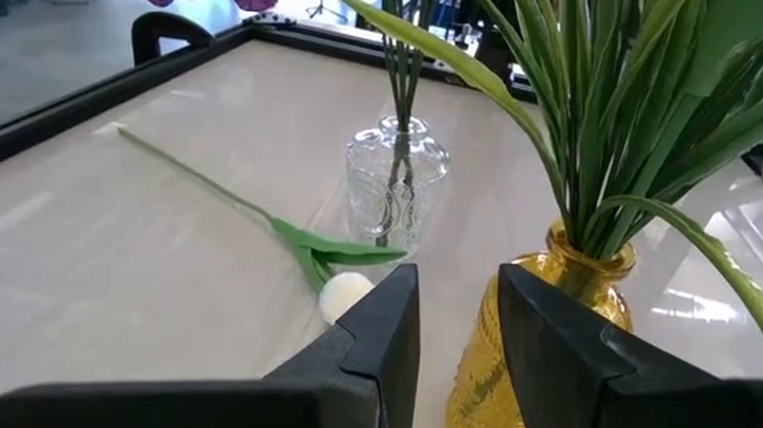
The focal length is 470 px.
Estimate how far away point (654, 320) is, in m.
0.350
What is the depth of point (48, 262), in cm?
28.9
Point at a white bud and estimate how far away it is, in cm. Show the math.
Location: (348, 287)
Edge pixels: (322, 312), (360, 274)
Size in pixels = sqrt((360 - 322)^2 + (312 - 274)^2) = 54 px
Physical size: about 3.1 cm
Distance = focal length * physical size / size in pixels = 470 * 3.1 / 54 = 27.0 cm
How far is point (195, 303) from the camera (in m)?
0.285
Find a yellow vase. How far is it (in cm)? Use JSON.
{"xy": [483, 411], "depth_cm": 21.6}
